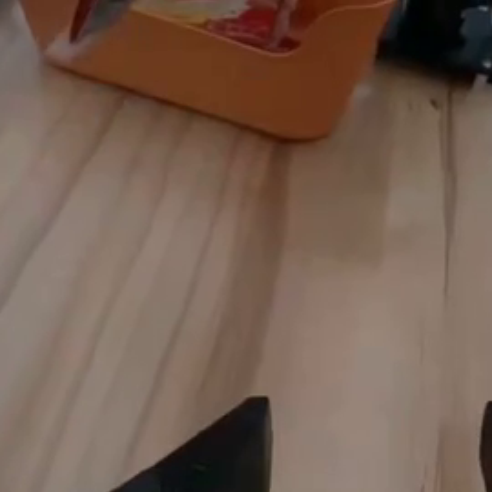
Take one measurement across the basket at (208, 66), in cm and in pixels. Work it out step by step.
True size: about 23.0 cm
Opposite edges: (57, 66), (370, 66)
Size in pixels = 370 - 57 = 313 px
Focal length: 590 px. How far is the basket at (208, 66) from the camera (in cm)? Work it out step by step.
Depth = focal length * true size / size in pixels = 590 * 23.0 / 313 = 43.4 cm
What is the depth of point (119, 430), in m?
0.297
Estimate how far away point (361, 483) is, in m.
0.311
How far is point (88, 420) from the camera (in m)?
0.296
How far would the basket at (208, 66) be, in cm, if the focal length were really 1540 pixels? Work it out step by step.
Depth = focal length * true size / size in pixels = 1540 * 23.0 / 313 = 113.2 cm
